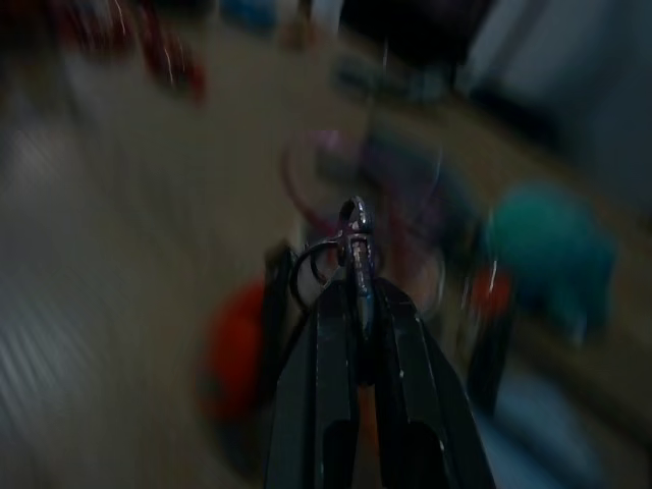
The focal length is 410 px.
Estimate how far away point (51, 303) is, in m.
0.158
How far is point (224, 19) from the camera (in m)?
0.445
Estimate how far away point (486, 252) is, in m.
0.265
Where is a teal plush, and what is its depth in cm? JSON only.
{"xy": [544, 234], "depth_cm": 25.5}
